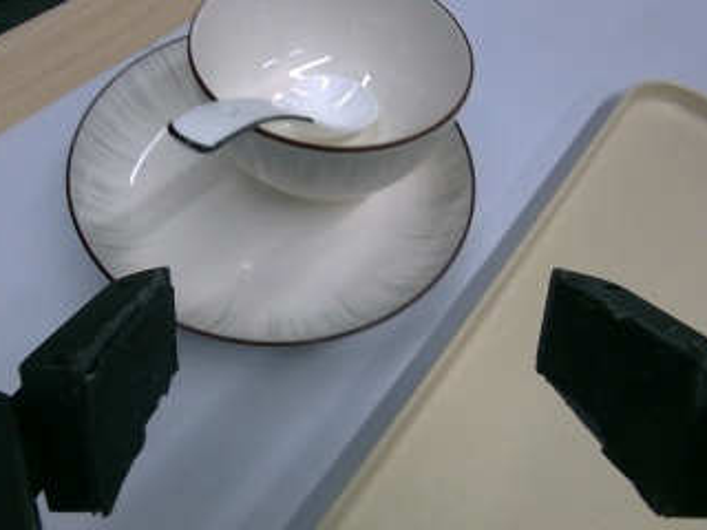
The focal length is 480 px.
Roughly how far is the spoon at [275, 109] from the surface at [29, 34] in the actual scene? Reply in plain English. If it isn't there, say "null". It comes to 24.5 centimetres.
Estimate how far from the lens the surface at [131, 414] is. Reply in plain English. The camera is 7.1 centimetres from the surface at [131, 414].
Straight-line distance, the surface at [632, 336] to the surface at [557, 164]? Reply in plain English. About 22.9 centimetres.
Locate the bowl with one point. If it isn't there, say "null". [339, 173]
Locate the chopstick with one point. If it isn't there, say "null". null
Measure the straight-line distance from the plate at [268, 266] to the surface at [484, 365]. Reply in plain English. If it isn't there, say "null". roughly 10.5 centimetres
